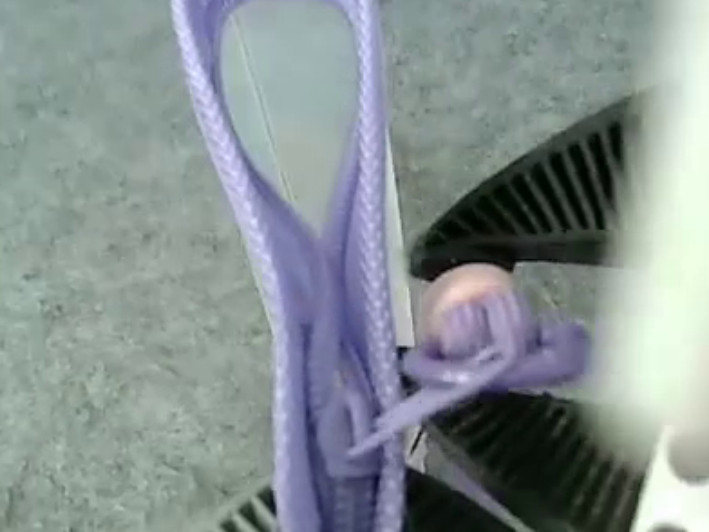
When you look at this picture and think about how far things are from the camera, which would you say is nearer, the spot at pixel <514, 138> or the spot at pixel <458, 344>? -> the spot at pixel <458, 344>
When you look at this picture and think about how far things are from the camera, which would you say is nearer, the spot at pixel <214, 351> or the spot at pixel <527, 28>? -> the spot at pixel <214, 351>
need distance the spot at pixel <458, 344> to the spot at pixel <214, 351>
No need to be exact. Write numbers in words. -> twenty-two centimetres
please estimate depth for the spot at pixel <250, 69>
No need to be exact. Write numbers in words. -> forty-one centimetres
